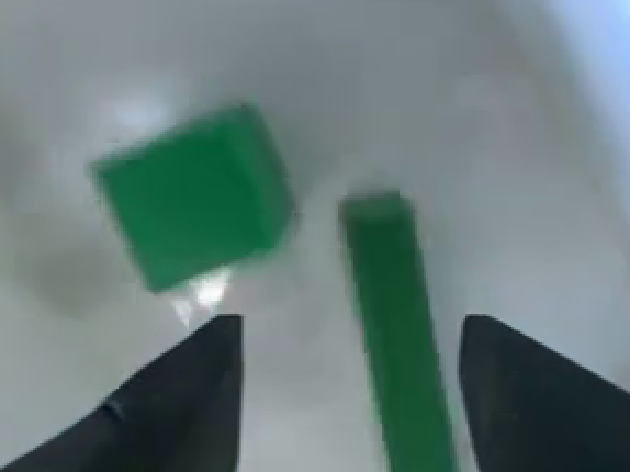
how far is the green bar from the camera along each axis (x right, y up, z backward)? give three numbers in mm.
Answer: [24, -32, -168]
